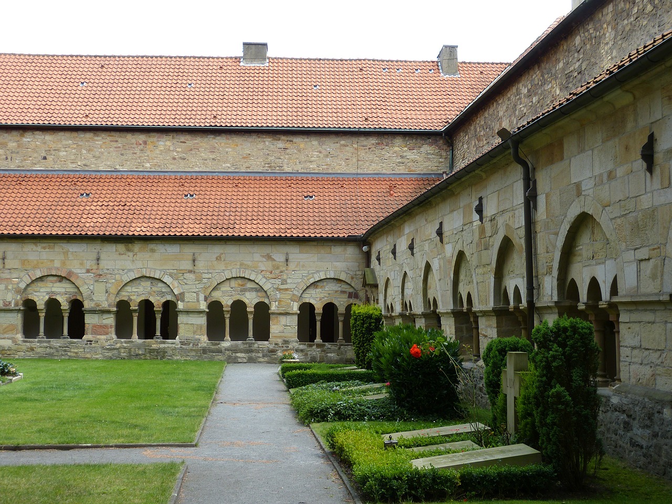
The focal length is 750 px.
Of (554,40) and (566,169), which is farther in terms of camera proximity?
(554,40)

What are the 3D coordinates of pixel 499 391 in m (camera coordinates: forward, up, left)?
(7.76, -1.44, -1.68)

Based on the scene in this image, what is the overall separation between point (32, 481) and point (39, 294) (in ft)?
51.5

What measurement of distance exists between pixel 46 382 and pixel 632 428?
35.8 ft

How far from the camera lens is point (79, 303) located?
81.4 ft

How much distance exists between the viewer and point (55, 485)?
625 cm

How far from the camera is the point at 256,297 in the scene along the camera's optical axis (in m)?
21.3

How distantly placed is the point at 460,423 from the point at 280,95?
18.1 m

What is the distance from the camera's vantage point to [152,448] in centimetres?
809

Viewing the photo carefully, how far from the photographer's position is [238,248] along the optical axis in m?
21.2

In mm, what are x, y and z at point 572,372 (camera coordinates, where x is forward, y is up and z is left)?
(5992, -958, -1881)

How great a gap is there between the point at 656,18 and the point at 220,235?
42.4 ft

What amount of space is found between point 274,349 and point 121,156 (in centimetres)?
799

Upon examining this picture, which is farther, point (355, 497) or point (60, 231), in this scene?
point (60, 231)

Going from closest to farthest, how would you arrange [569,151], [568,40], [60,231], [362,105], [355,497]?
[355,497] → [569,151] → [568,40] → [60,231] → [362,105]

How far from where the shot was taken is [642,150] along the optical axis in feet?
21.6

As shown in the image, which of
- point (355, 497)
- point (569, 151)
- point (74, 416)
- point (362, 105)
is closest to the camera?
point (355, 497)

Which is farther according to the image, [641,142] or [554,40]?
[554,40]

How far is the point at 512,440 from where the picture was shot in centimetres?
690

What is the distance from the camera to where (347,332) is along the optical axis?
24.2 metres

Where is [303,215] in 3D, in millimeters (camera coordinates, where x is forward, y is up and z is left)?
(21797, 1056, 934)

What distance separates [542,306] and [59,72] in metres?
21.7

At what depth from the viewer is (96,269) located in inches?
827
